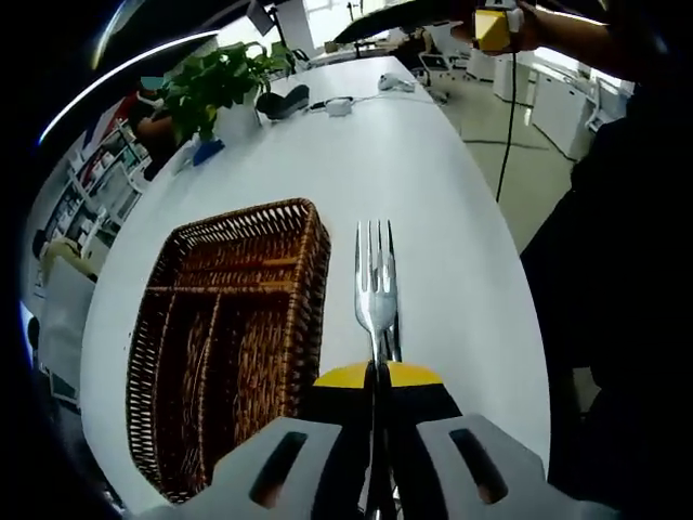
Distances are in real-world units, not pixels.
The direct distance between pixel x=390, y=386 and pixel x=361, y=131 works out to 423 mm.
Going straight from pixel x=217, y=200 to pixel x=540, y=206 covers 1590 mm.
The range from the camera to pixel x=390, y=386 is 78 mm.
The depth at pixel x=217, y=200 is 342 mm.
Between pixel x=361, y=131 and pixel x=425, y=176, the one that lies farther from the camera is pixel x=361, y=131.
The z-distance from the camera to pixel x=257, y=189 is 329 mm.
